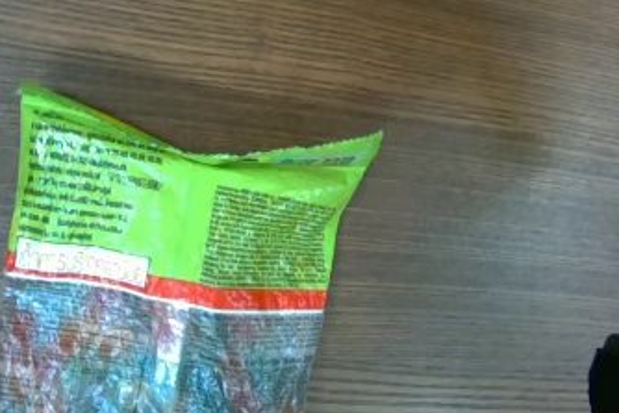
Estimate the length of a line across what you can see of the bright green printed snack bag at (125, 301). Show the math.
Real size ≈ 12.5 cm
Opposite edges: (7, 285), (319, 328)
Size in the image = √((319 − 7)² + (328 − 285)²) = 315 px
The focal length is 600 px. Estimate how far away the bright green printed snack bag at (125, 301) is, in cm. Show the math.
Distance from the camera = focal length × real size ÷ size in the image = 600 × 12.5 ÷ 315 = 23.8 cm
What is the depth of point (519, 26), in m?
0.298
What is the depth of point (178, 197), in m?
0.228
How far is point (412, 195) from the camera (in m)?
0.287
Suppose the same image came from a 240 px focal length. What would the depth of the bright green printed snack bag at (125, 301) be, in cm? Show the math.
Distance from the camera = focal length × real size ÷ size in the image = 240 × 12.5 ÷ 315 = 9.5 cm
